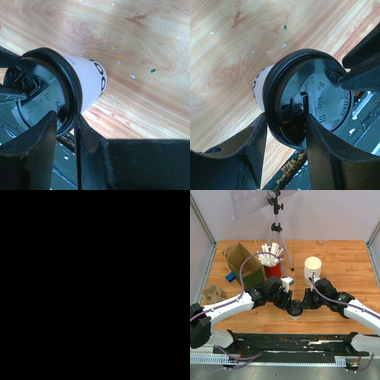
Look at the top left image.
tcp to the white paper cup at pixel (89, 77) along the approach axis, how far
about 4.7 cm
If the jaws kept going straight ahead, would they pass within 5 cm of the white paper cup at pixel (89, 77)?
yes
